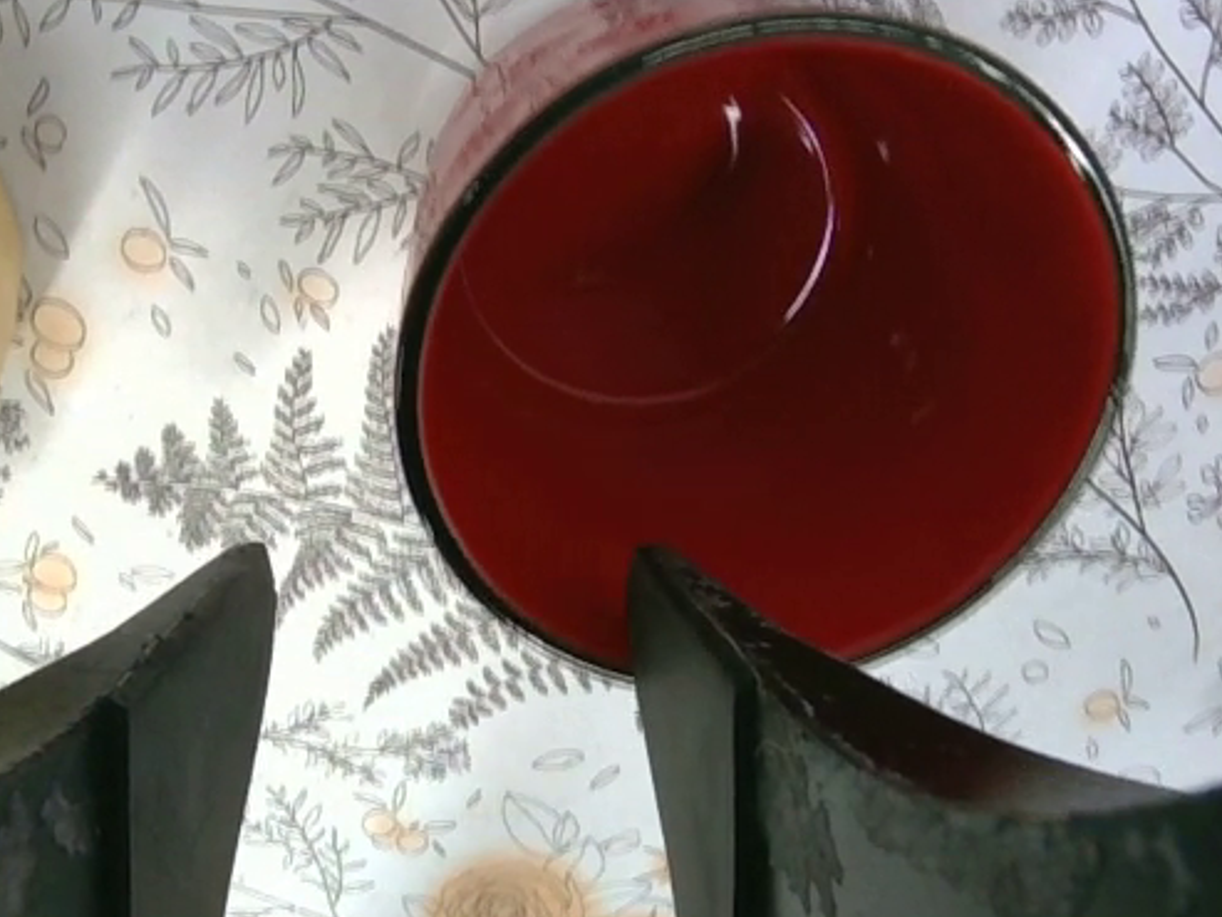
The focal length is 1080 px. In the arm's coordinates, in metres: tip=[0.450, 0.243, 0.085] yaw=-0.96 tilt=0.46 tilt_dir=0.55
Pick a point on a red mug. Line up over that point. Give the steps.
Red mug: pixel (769, 320)
Where the gripper would land: (448, 562)
Offset right in the image ≈ 0.064 m
Offset up in the image ≈ 0.013 m
Image right, in the arm's axes = (cos(yaw), sin(yaw)) = (cos(-0.96), sin(-0.96)) = (0.574, -0.819)
Image up, in the arm's axes = (-sin(yaw), cos(yaw)) = (0.819, 0.574)
Move = offset right × image right + offset up × image up = 0.064 × (0.574, -0.819) + 0.013 × (0.819, 0.574) = (0.047, -0.045) m
Goal = tip + move = (0.450, 0.243) + (0.047, -0.045) = (0.497, 0.198) m
Length of the move = √(0.047² + (-0.045)²) = 0.065 m
Lined up to begin with (within 0.02 m)? 0.065 ≥ 0.02, so no
